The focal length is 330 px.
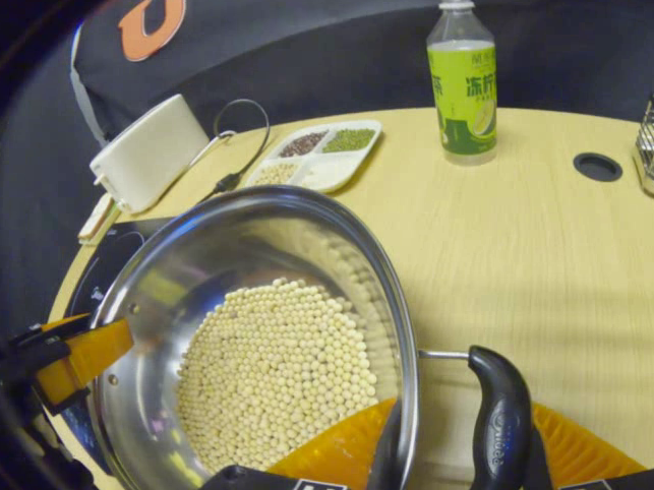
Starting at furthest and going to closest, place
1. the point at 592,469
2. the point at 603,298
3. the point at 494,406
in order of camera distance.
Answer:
the point at 603,298
the point at 494,406
the point at 592,469

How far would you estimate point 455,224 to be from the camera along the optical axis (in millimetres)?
276

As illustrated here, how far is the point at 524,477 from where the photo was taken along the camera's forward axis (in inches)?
2.56

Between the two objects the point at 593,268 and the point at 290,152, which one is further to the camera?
the point at 290,152

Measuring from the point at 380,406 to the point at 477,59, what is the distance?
0.308 meters

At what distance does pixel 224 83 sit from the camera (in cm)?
60.8

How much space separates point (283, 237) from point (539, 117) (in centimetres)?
40.0

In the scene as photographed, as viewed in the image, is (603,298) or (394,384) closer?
(394,384)

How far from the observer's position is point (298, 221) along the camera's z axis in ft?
0.664

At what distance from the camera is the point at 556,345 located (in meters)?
0.167

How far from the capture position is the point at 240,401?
20.2 centimetres

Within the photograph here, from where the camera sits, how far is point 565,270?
7.90 inches

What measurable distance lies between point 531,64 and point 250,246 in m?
0.521

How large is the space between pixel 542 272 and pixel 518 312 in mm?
45

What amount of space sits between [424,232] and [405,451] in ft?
0.738

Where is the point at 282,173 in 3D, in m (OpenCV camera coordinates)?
(-0.063, -0.104, 0.417)

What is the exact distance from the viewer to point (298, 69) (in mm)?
550

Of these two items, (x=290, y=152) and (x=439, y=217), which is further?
(x=290, y=152)

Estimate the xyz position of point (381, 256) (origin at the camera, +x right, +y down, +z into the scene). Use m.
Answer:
(0.024, 0.006, 0.139)

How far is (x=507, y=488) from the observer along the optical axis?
0.064 m

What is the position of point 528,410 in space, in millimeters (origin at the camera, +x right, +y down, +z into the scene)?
(66, 67, 85)

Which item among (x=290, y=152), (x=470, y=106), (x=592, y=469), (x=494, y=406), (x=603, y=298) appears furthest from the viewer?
(x=290, y=152)

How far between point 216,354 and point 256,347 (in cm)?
4.2
